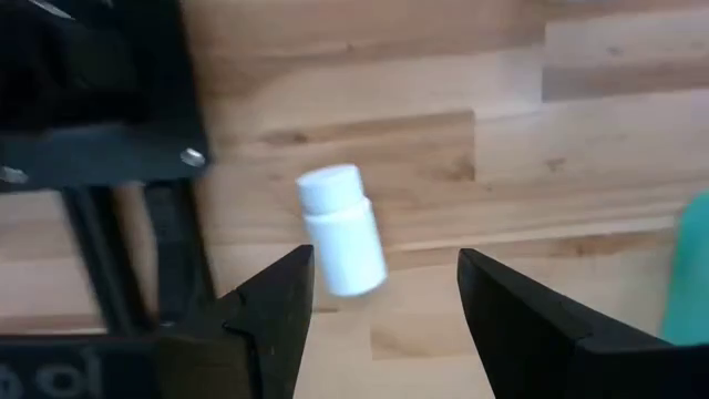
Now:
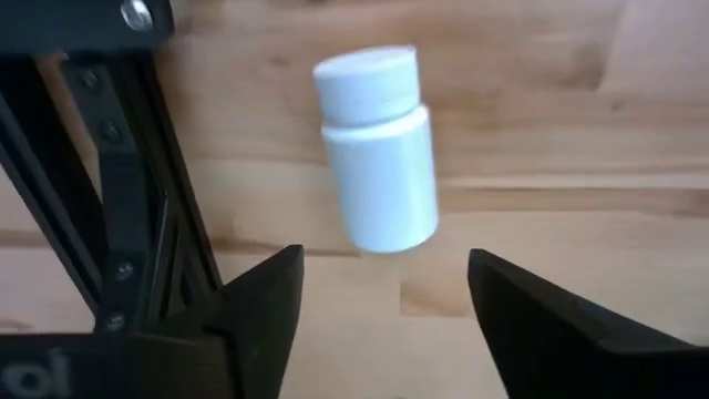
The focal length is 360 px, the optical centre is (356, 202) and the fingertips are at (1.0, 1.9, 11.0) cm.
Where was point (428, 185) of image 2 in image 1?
[376, 248]
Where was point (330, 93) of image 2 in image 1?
[309, 195]
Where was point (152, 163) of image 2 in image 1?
[190, 248]
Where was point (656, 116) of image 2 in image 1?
[515, 194]
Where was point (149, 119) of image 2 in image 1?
[189, 219]
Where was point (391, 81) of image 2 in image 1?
[344, 185]
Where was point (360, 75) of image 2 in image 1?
[326, 183]
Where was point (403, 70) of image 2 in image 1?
[351, 178]
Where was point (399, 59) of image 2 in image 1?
[348, 172]
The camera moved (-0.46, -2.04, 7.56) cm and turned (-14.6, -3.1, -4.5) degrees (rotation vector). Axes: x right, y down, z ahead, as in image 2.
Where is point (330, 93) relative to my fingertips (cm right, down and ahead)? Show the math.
Match in image 1: (309, 195)
Lens distortion: small
With the camera's turn undone = (309, 195) rotated by (14.6, 3.1, 4.5) degrees = (332, 98)
Shift in y = 98 − 93 = 5 px, too small to triangulate
Depth by eye ≈ 12.0 cm
Right of the camera = (x − centre x) × depth / focal length = (330 − 356) × 12.0 / 360 = -0.9 cm
Down from the camera = (y − centre y) × depth / focal length = (93 − 202) × 12.0 / 360 = -3.6 cm
From the fingertips = (right, down, depth) − fingertips = (-0.9, -3.6, 12.0) − (1.0, 1.9, 11.0) = (-1.9, -5.5, 1.0) cm
Would closing now pinch that exact spot? no
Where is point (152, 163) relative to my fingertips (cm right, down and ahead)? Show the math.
Match in image 1: (190, 248)
Lens distortion: small
With the camera's turn undone = (190, 248) rotated by (14.6, 3.1, 4.5) degrees = (213, 144)
Shift in x = 213 − 152 = 61 px
Pixels from centre = 213 − 356 = -143 px
Depth = (focal length × move right − pixels from centre × move ahead) / shift = (360 × (-0.46) − (-143) × 7.56) / 61 = (-165.6 − (-1081.08)) / 61 = 915.48 / 61 = 15.0 cm
Right of the camera = (x − centre x) × depth / focal length = (152 − 356) × 15.0 / 360 = -8.5 cm
Down from the camera = (y − centre y) × depth / focal length = (163 − 202) × 15.0 / 360 = -1.6 cm
From the fingertips = (right, down, depth) − fingertips = (-8.5, -1.6, 15.0) − (1.0, 1.9, 11.0) = (-9.5, -3.5, 4.0) cm
Would closing now pinch that exact spot? no
